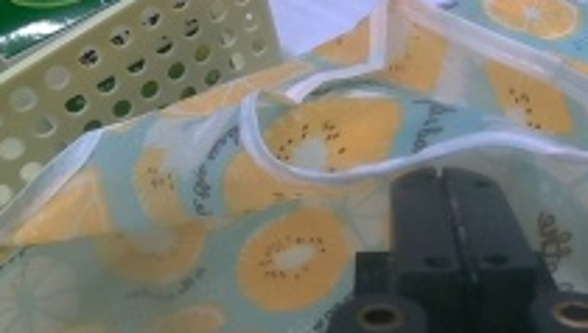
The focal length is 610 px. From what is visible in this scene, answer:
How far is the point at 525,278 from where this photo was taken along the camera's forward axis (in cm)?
7.4

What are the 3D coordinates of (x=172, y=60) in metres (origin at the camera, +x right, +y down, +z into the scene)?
(-0.054, -0.048, 0.290)

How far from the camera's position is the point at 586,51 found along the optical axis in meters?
0.28

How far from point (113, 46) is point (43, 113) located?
39 mm

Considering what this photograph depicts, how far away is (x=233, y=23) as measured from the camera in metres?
0.30

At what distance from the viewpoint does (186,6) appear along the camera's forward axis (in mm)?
282

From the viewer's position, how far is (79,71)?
26.4cm

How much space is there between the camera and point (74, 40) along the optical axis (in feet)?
0.83

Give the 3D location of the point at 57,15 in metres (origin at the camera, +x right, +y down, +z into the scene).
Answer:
(-0.096, -0.062, 0.270)

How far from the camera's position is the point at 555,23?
29.9cm

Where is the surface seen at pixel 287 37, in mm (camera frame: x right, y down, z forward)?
(-2, -74, 359)

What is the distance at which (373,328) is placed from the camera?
67 mm

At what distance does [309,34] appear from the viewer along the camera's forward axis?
355mm
